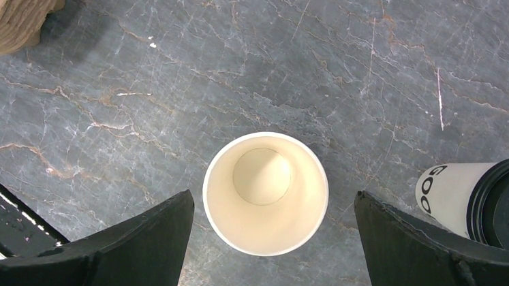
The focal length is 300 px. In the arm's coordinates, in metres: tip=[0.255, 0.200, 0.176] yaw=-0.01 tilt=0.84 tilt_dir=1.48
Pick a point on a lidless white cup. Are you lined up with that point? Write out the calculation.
Lidless white cup: pixel (264, 191)
Going straight down, the gripper lands at: (261, 172)
Error right in the picture ≈ 0.004 m
Error up in the picture ≈ -0.020 m
Picture right, in the arm's axes = (cos(yaw), sin(yaw)) = (cos(-0.01), sin(-0.01)) = (1.000, -0.010)
Picture up, in the arm's axes = (-sin(yaw), cos(yaw)) = (0.010, 1.000)
Move = error right × picture right + error up × picture up = 0.004 × (1.000, -0.010) + (-0.020) × (0.010, 1.000) = (0.004, -0.020) m
New position = tip + move = (0.255, 0.200) + (0.004, -0.020) = (0.259, 0.180) m
Distance to move = √(0.004² + (-0.020)²) = 0.02040 m
Lined up (within 0.02 m)? 0.02040 ≥ 0.02, so no
